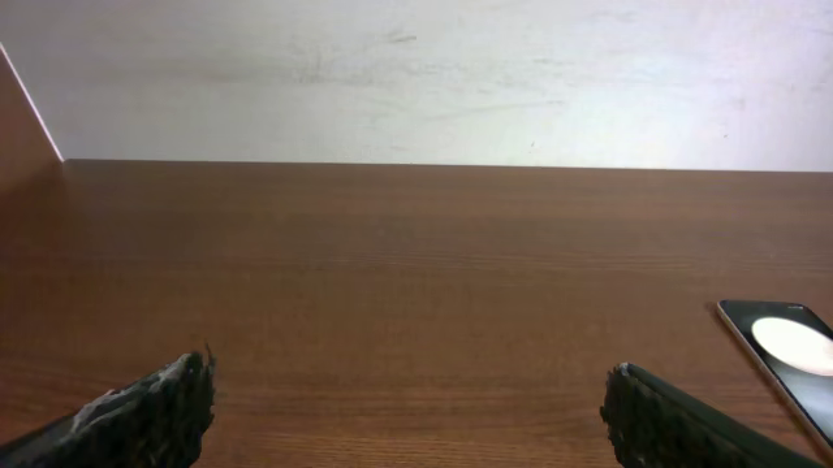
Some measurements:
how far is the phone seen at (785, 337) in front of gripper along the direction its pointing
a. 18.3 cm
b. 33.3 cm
a. 18.3 cm
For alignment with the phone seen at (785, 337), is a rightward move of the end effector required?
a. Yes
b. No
a. Yes
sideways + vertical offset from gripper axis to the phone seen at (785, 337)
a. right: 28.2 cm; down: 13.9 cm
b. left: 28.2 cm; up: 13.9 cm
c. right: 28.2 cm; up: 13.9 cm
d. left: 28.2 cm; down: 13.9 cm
a. right: 28.2 cm; down: 13.9 cm
